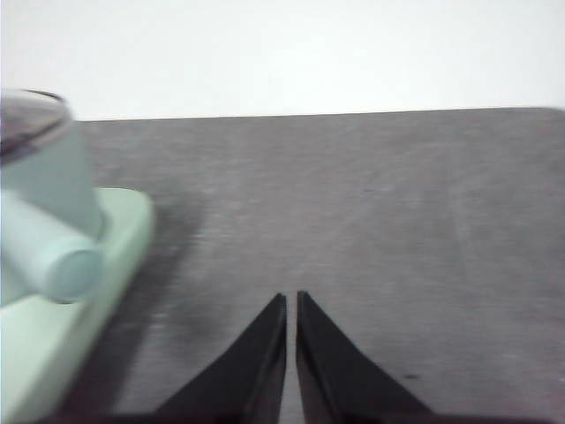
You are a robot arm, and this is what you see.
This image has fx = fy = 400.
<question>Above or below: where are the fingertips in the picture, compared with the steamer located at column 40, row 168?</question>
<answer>below</answer>
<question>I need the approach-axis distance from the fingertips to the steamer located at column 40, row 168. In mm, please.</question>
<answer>about 120 mm</answer>
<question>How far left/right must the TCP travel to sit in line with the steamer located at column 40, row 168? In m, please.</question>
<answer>left: 0.144 m</answer>
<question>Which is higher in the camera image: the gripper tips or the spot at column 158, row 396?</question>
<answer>the gripper tips</answer>
